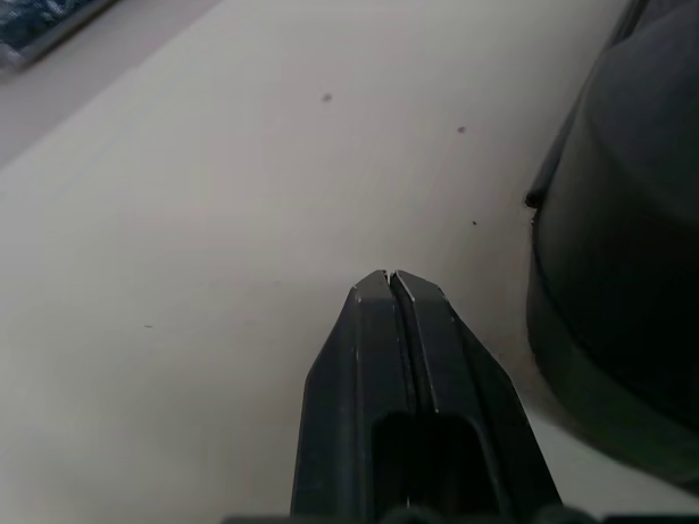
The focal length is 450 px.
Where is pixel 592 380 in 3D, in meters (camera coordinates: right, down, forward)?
(0.039, 0.019, 0.070)

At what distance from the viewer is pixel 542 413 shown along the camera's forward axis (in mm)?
85

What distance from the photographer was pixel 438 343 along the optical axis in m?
0.07

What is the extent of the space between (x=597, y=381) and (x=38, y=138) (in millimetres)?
209

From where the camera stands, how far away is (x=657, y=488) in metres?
0.08

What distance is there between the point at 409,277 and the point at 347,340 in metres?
0.02

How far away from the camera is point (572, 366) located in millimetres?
73

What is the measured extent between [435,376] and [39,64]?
240 millimetres

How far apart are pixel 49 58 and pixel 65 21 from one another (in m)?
0.02

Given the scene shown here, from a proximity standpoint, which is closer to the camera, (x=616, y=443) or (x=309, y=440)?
(x=309, y=440)

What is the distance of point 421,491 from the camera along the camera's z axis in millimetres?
61

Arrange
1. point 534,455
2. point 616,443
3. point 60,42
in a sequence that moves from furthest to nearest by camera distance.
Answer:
point 60,42 > point 616,443 > point 534,455

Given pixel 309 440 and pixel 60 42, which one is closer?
pixel 309 440

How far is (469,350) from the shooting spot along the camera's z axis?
0.07 m

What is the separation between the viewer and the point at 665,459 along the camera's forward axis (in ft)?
0.23

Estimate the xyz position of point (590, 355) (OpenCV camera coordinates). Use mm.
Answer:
(37, 14, 69)

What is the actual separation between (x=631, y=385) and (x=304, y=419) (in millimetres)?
48

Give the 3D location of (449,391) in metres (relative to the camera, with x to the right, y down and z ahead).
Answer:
(0.014, 0.018, 0.061)

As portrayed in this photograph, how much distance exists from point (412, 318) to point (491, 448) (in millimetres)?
22

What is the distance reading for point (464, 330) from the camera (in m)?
0.07

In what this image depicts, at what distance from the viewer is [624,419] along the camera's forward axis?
7.1cm

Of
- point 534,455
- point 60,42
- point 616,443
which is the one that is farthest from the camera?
point 60,42
